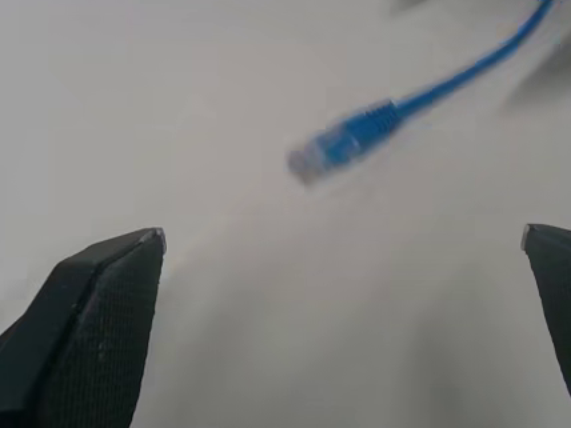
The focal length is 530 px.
Question: Is point x=570, y=371 more than 11 centimeters from where the picture was taken?
Options: Yes | No
Answer: No

Question: Is point x=519, y=60 more than 30 centimeters from where the picture was taken?
Options: No | Yes
Answer: No

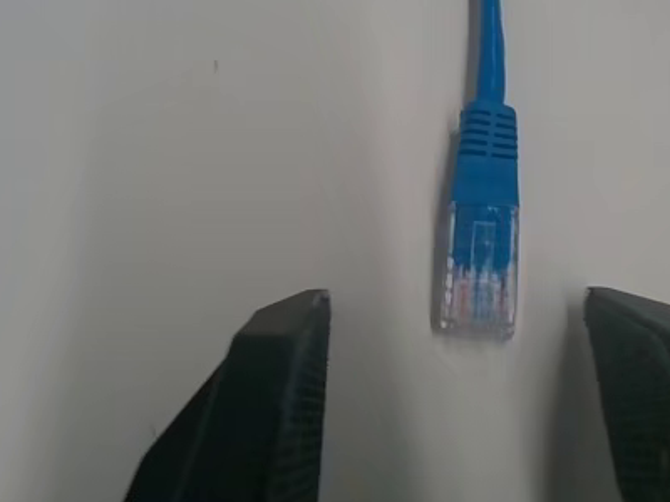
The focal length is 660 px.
Question: Is point x=139, y=215 more than 20 centimeters from where the picture was taken?
Options: Yes | No
Answer: No

Question: Is point x=82, y=148 more than 19 centimeters from where the picture was taken?
Options: No | Yes
Answer: No

